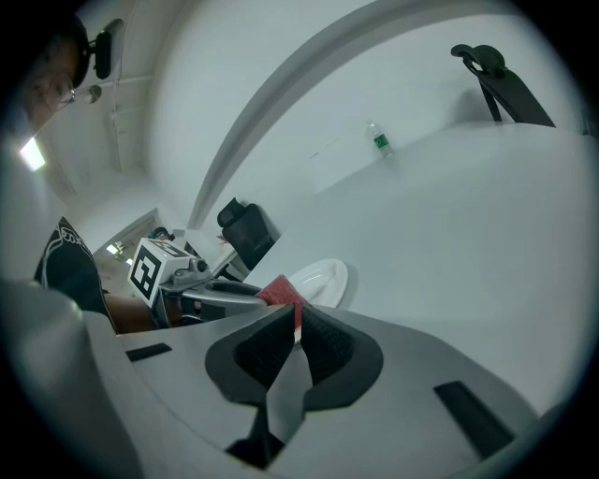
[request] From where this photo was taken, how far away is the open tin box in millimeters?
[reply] Open tin box not found.
[request] In three-dimensional space, how far apart are the plate located at (323, 279) and the spot at (247, 258) in millimeters?
[reply] 1334 mm.
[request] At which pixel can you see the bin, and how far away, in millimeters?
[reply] Not in view.
[request] Camera distance of the spot at (299, 119) in millimeters?
[reply] 722 mm.
